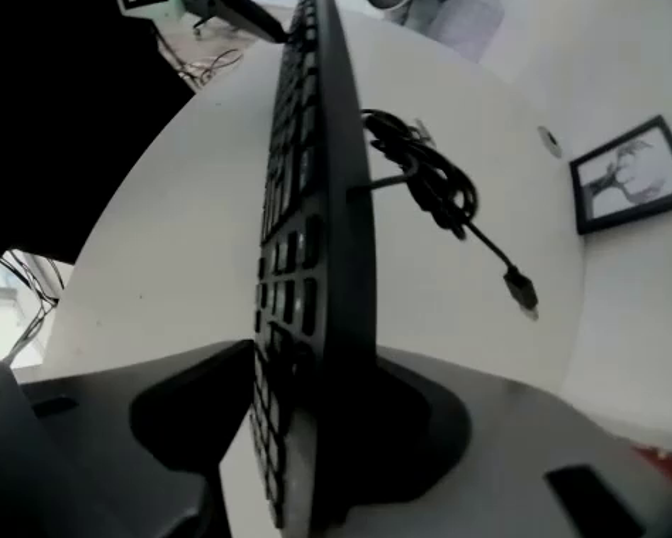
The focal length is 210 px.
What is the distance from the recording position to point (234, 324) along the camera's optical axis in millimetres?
153

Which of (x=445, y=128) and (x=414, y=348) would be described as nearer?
(x=414, y=348)

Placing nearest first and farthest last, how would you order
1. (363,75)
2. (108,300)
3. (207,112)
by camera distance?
(108,300), (207,112), (363,75)

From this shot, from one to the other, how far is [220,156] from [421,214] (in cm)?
19.9

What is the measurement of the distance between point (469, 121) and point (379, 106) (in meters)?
0.137

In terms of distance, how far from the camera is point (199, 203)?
0.158 m

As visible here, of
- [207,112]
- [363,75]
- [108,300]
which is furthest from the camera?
[363,75]

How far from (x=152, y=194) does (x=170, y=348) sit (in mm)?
144

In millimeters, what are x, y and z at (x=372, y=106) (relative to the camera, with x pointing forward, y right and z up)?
(205, 47, 182)

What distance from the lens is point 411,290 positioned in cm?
18.1

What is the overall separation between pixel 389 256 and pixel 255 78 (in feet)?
0.846

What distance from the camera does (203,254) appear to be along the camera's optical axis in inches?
6.08

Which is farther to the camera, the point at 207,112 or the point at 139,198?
the point at 207,112

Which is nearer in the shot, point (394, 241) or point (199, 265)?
point (199, 265)

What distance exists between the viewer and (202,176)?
0.530 feet

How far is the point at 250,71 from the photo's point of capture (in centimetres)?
18.7

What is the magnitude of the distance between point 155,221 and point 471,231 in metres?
0.304

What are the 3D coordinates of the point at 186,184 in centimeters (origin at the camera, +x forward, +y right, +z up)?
(15.8, -13.7, 7.6)

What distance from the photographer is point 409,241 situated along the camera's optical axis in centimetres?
18.7

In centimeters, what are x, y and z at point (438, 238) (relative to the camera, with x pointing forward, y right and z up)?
(19.3, 9.6, 2.7)

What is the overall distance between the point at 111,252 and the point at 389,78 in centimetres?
38.4

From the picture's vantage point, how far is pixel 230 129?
17.2 centimetres

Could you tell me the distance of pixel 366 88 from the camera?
0.208 m
